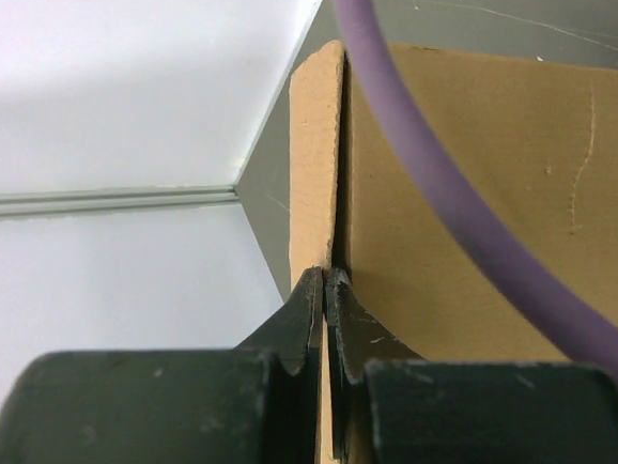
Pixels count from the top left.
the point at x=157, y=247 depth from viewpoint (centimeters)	74.3
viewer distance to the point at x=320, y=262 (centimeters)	15.0
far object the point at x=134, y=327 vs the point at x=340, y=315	point at x=134, y=327
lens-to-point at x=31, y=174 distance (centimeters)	65.1
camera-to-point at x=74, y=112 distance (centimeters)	59.3
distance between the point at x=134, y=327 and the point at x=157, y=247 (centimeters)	15.2
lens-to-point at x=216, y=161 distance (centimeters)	79.4
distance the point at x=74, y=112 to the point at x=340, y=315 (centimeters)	62.8
